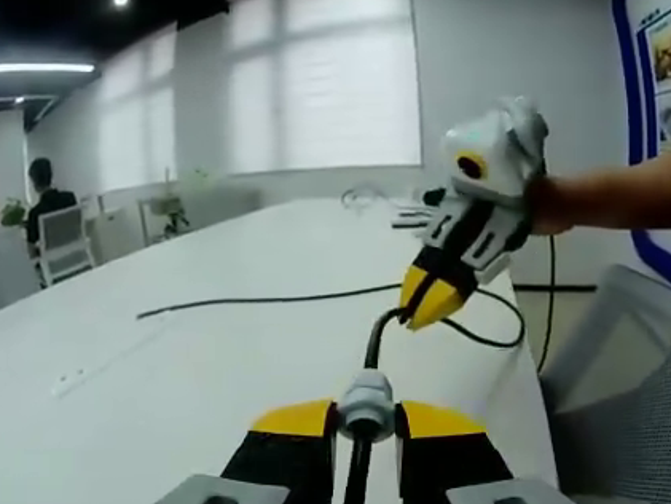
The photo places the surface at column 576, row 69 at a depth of 1.77 metres.
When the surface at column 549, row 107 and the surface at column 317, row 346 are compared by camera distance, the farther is the surface at column 549, row 107.
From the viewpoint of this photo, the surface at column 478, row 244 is 0.26 metres away.
